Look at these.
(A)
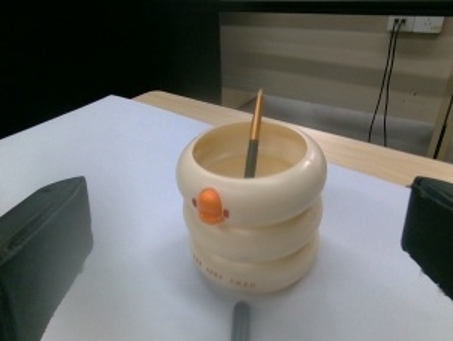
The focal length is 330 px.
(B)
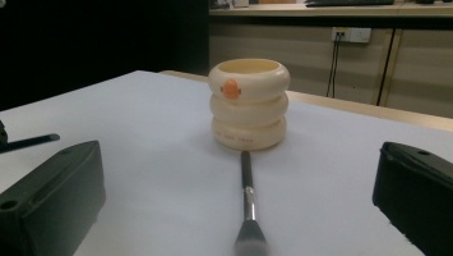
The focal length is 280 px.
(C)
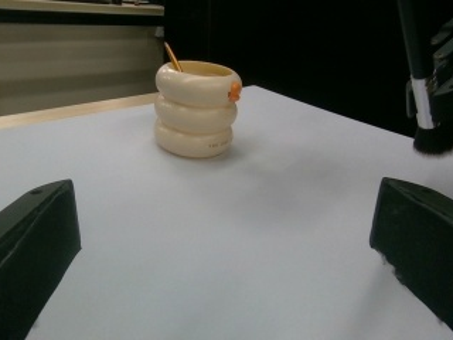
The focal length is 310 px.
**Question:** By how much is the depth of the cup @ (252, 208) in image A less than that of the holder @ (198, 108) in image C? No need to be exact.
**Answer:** 155 mm

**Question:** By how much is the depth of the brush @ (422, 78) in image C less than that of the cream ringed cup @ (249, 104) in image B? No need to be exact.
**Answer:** 136 mm

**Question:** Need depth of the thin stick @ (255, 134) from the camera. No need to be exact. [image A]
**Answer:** 237 mm

